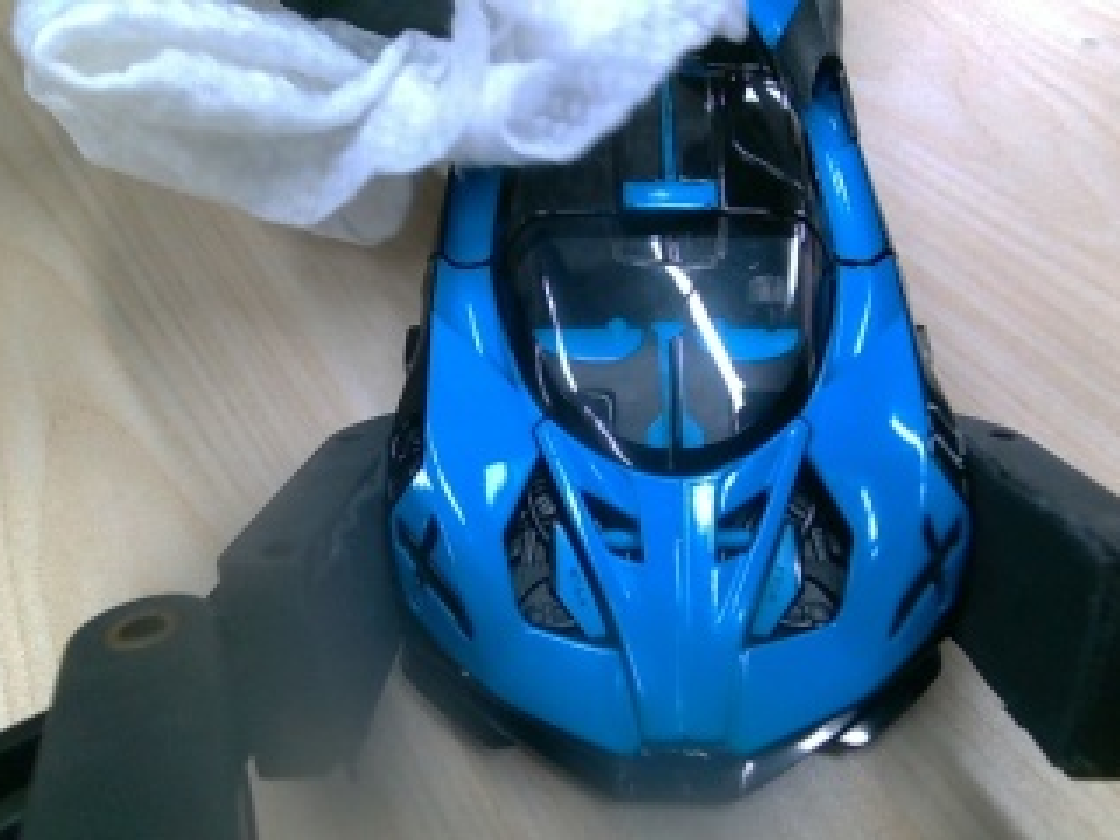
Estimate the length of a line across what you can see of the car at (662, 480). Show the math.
Actual size ~ 7.7 cm
Edge pixels: (572, 163), (750, 786)
Apparent size = sqrt((750 - 572)**2 + (786 - 163)**2) = 648 px
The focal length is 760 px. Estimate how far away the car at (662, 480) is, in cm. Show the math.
Distance from the camera = focal length * actual size / apparent size = 760 * 7.7 / 648 = 9.0 cm
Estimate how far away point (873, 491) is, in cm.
8.5
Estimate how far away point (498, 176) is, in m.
0.110
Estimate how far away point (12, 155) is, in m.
0.151
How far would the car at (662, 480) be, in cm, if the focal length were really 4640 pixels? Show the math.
Distance from the camera = focal length * actual size / apparent size = 4640 * 7.7 / 648 = 55.1 cm
